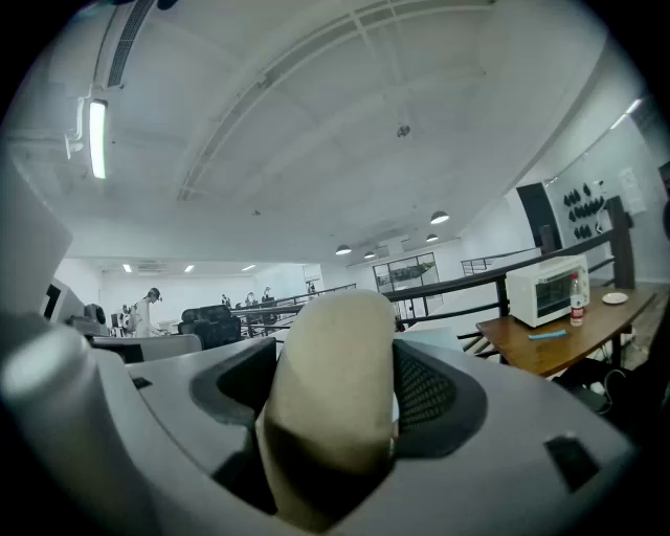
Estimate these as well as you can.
Q: Distance to the spot at [423, 214] exceeds distance to the spot at [207, 319] by how much? Measure in m. A rough figure will do.
A: 3.8 m
Q: Distance to the spot at [261, 204] exceeds distance to the spot at [224, 205] by how much? Measure in m. A rough figure will do.
A: 0.6 m
Q: Distance to the spot at [438, 200] exceeds distance to the spot at [438, 155] by how much? Measure in m. A rough figure will do.
A: 1.7 m
Q: Please report the distance between the lens and the spot at [440, 161]. Measure in m. A rough figure will do.
A: 2.8 m
Q: Please estimate how far the spot at [423, 214] lies from the spot at [224, 205]. Measure in m. A rough figure will do.
A: 6.0 m
